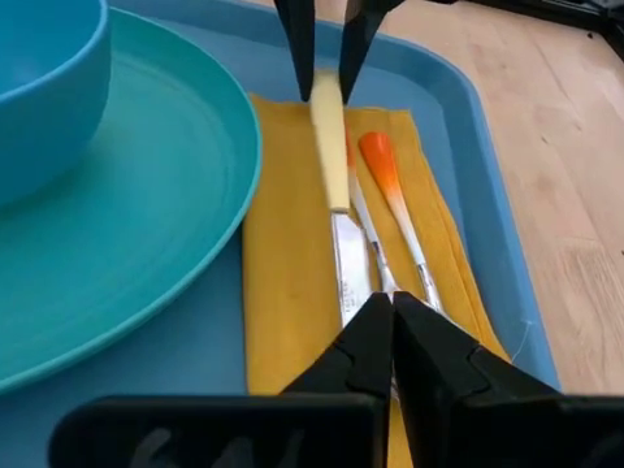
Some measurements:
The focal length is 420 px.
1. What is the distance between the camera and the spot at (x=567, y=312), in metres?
Depth: 0.224 m.
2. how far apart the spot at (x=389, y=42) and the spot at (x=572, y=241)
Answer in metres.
Somewhere around 0.207 m.
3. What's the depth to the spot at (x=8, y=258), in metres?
Depth: 0.194 m.
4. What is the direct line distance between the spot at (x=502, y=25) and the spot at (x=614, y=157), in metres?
It's about 0.221 m.
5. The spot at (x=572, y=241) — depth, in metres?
The spot at (x=572, y=241) sits about 0.261 m away.
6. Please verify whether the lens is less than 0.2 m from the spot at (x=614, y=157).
no
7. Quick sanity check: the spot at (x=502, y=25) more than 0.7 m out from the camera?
no
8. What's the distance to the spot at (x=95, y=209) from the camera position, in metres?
Depth: 0.216 m.
